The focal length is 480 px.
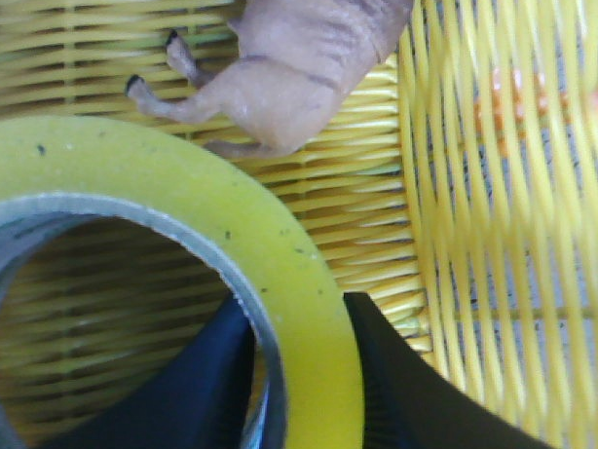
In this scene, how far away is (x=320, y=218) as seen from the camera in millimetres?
149

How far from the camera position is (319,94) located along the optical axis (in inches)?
4.99

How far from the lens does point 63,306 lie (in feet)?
0.45

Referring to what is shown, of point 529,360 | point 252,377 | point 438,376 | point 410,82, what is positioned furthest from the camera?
point 410,82

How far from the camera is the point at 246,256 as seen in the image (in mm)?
85

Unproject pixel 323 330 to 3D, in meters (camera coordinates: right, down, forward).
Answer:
(0.004, 0.019, 0.087)

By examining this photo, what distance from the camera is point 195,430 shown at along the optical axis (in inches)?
2.44

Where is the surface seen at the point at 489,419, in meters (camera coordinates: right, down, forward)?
(0.025, 0.026, 0.064)

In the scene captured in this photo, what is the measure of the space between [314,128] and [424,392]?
80 mm

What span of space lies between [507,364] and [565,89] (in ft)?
0.24

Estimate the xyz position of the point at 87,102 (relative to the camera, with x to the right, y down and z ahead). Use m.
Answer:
(-0.061, -0.035, 0.139)

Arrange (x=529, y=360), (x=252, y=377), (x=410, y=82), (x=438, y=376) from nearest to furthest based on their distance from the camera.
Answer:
(x=438, y=376) < (x=252, y=377) < (x=529, y=360) < (x=410, y=82)

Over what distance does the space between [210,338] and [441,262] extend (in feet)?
0.27

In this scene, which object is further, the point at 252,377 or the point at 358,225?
the point at 358,225

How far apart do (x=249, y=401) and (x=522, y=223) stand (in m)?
0.08

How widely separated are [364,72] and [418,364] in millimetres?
82

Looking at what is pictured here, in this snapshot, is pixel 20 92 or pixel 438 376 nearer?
pixel 438 376

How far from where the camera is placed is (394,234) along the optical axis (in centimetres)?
15.2

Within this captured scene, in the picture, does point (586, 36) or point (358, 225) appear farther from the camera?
point (358, 225)

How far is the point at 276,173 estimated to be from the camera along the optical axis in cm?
14.6

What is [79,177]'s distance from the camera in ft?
0.27

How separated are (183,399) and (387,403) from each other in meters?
0.03

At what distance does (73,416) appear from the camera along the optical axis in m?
0.14
